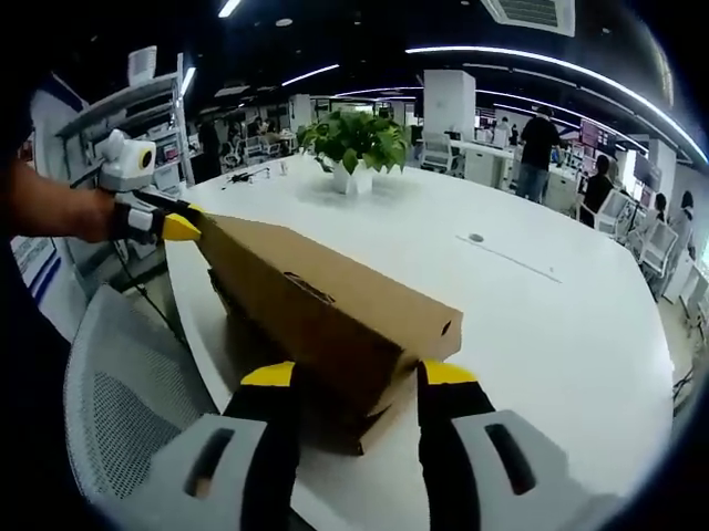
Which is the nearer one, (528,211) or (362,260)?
(362,260)

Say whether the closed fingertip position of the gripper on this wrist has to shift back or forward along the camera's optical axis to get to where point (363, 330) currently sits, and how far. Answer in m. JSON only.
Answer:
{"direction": "back", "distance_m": 0.032}

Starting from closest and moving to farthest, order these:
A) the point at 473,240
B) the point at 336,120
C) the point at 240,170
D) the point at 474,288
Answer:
the point at 474,288 → the point at 473,240 → the point at 336,120 → the point at 240,170

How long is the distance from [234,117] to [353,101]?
137.57 inches

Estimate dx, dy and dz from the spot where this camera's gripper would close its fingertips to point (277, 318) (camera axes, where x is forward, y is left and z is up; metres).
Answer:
(0.002, 0.057, 0.022)

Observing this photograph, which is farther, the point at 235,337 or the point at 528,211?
the point at 528,211

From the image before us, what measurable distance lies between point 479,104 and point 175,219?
7.09m

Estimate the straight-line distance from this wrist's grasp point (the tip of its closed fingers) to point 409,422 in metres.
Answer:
0.14

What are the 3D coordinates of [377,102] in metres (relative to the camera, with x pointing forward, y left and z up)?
(5.422, -0.611, 4.468)

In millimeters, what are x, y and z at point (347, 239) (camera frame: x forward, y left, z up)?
(531, 18, 51)

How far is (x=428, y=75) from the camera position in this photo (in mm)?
4118

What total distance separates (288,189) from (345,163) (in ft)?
1.21

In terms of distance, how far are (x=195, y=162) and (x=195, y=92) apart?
4633mm

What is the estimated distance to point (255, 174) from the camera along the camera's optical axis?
3.785ft

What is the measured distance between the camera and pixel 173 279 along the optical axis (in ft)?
1.38

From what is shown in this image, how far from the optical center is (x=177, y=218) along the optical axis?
20.6cm

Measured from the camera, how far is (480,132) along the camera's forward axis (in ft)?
14.26

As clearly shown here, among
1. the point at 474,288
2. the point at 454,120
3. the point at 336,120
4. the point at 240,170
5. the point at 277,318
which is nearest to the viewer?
the point at 277,318

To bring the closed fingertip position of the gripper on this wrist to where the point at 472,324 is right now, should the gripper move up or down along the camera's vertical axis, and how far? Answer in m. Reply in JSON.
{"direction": "down", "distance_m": 0.039}

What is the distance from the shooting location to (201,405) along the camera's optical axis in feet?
0.66

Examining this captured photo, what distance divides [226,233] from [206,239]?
0.05 m

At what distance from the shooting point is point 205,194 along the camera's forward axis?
1030 mm

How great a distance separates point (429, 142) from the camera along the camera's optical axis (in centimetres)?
304.3

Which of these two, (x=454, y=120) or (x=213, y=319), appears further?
(x=454, y=120)

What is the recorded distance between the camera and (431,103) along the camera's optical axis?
4474 mm

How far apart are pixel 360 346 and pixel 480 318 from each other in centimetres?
29.7

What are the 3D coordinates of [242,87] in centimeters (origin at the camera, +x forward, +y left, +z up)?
(463.6, 318.9, 490.2)
